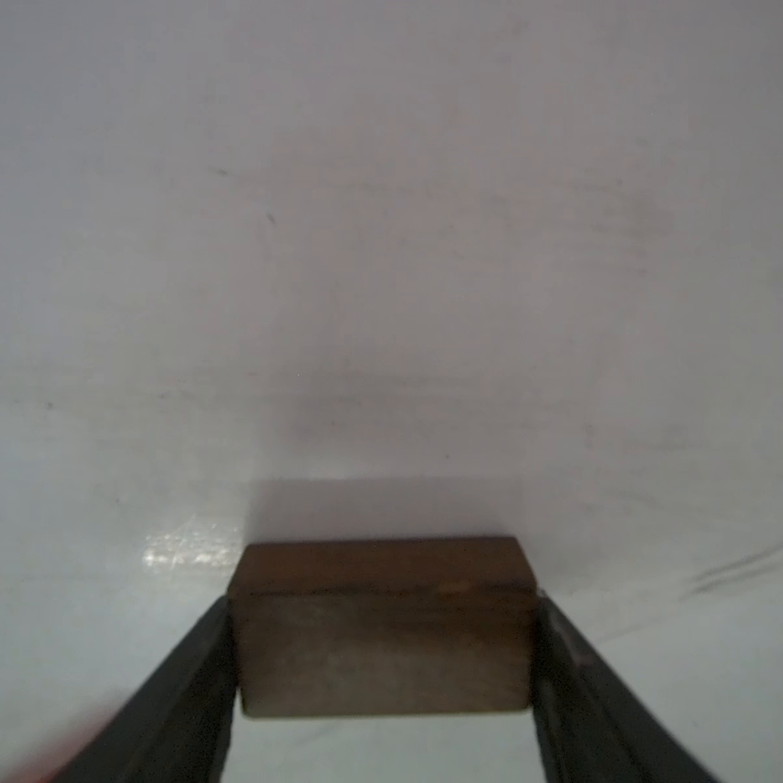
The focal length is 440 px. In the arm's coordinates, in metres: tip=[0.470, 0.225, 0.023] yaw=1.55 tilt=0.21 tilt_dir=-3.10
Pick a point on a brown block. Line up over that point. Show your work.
Brown block: pixel (372, 626)
Going straight down, the gripper lands at: (376, 621)
Error right in the image ≈ 0.000 m
Error up in the image ≈ 0.006 m
Image right, in the arm's axes = (cos(yaw), sin(yaw)) = (cos(1.55), sin(1.55)) = (0.021, 1.000)
Image up, in the arm's axes = (-sin(yaw), cos(yaw)) = (-1.000, 0.021)
Move = error right × image right + error up × image up = 0.000 × (0.021, 1.000) + 0.006 × (-1.000, 0.021) = (-0.006, 0.000) m
Target = tip + move = (0.470, 0.225) + (-0.006, 0.000) = (0.464, 0.225) m
Distance to move = √((-0.006)² + 0.000²) = 0.006 m
Lined up to begin with (within 0.02 m)? 0.006 < 0.02, so yes
